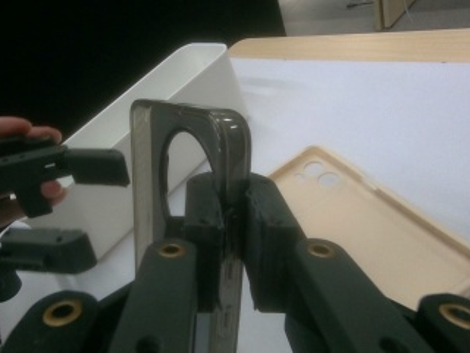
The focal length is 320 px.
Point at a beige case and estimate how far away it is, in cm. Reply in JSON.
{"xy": [417, 261], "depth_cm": 20.4}
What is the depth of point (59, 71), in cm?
87.7
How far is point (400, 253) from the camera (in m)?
0.212
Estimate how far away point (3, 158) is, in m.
0.203
